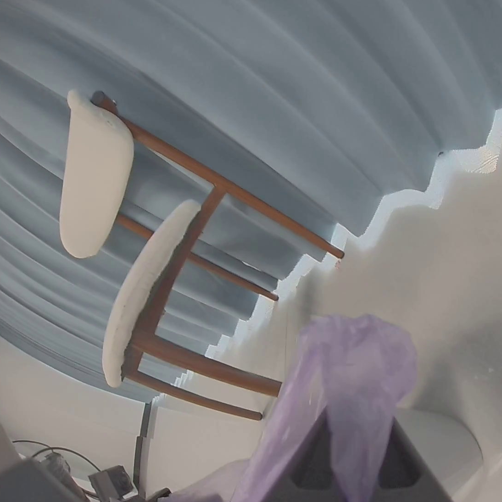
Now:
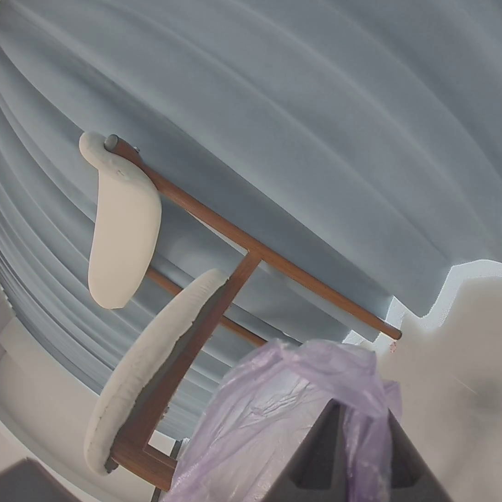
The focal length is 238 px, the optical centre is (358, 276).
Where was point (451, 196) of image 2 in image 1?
[379, 138]
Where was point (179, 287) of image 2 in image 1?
[149, 228]
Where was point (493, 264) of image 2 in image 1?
[414, 192]
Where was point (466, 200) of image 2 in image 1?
[390, 142]
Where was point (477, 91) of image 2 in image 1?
[404, 58]
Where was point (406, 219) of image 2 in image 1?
[345, 156]
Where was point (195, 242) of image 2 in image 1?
[161, 184]
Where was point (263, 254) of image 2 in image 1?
[227, 187]
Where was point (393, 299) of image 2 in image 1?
[337, 225]
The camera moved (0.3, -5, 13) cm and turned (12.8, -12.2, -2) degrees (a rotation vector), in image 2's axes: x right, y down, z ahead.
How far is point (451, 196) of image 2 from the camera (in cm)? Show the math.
In image 1: (379, 138)
Lens distortion: too large to triangulate
Depth ≈ 35.7 cm
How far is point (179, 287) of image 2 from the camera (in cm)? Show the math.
In image 1: (149, 228)
Lens distortion: too large to triangulate
Depth ≈ 55.8 cm
